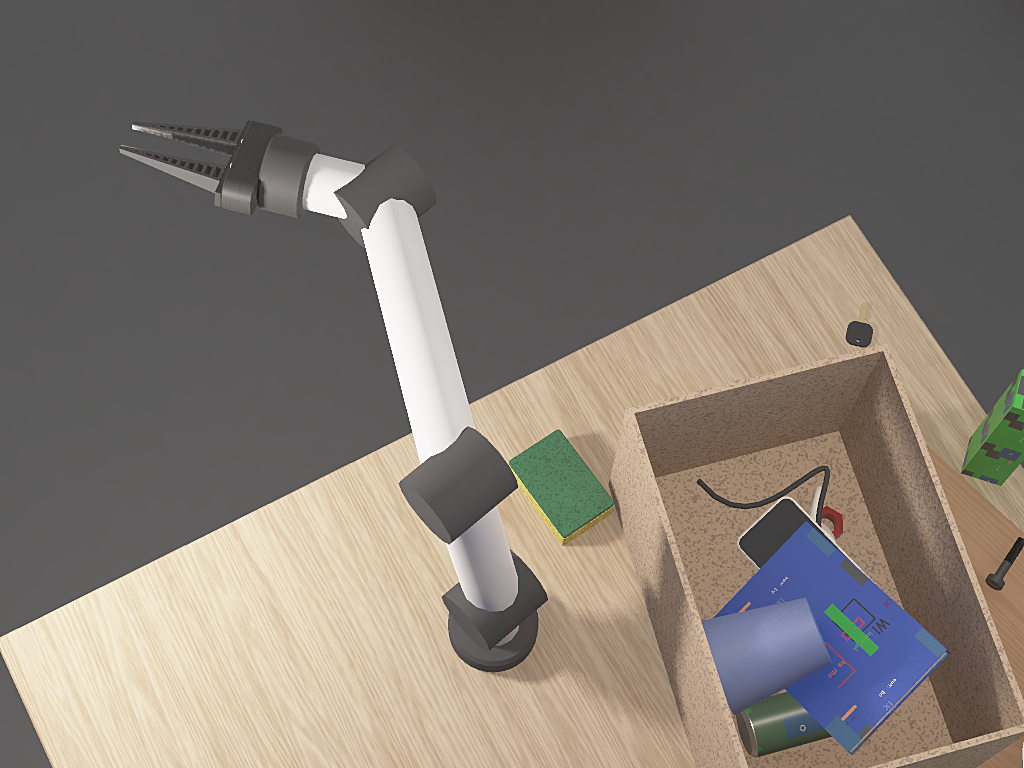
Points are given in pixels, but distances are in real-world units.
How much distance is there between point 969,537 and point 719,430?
0.990ft

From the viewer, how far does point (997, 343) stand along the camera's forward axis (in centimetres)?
290.4

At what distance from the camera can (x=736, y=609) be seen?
172.2cm

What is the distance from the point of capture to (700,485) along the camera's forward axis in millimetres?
1799

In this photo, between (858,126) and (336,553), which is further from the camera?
(858,126)

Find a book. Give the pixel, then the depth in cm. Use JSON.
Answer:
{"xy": [850, 633], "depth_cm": 166.2}

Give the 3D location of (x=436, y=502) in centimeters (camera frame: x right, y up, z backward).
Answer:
(-6.2, -9.8, -148.3)

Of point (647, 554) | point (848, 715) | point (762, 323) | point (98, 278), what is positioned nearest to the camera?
point (848, 715)

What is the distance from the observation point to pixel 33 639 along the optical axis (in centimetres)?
180.7

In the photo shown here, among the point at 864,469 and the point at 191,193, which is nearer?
the point at 864,469

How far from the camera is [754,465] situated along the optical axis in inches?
74.51

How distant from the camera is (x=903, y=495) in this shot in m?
1.753

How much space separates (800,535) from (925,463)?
14.0cm

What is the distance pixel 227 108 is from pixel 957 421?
60.99 inches

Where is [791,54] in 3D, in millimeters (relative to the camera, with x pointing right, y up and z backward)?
(482, 568, -3099)

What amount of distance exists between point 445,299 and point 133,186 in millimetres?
555

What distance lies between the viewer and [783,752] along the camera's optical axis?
5.840 feet

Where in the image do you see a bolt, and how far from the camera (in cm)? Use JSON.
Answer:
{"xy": [1005, 566], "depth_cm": 184.6}

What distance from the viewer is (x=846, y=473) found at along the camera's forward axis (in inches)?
74.48
